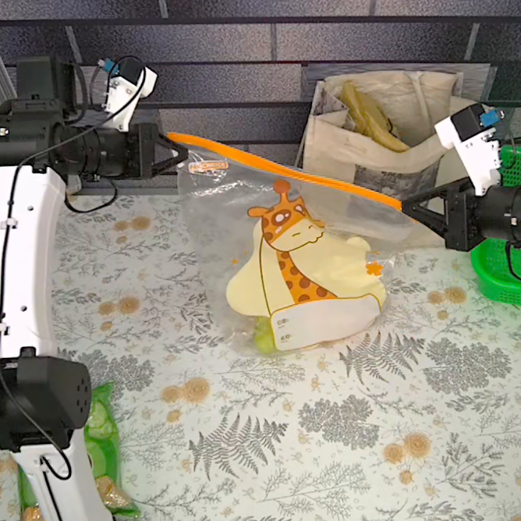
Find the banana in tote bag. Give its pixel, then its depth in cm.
(369, 118), 96.5 cm
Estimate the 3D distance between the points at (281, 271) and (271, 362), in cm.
17.5
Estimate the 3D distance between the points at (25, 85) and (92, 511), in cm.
47.3
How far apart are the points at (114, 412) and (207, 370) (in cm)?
16.4
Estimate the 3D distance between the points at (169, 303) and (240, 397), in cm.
23.7
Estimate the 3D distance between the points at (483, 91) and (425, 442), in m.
0.663
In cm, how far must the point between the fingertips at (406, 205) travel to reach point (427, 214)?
2.8
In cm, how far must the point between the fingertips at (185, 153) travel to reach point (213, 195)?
7.3
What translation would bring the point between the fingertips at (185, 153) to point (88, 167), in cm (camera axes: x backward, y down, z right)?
11.9, 3.5, -8.9
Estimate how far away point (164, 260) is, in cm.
111.7
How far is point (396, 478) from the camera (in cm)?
85.7
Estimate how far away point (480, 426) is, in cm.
90.7
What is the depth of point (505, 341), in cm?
100.6
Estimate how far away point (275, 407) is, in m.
0.928
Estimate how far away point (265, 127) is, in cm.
115.3
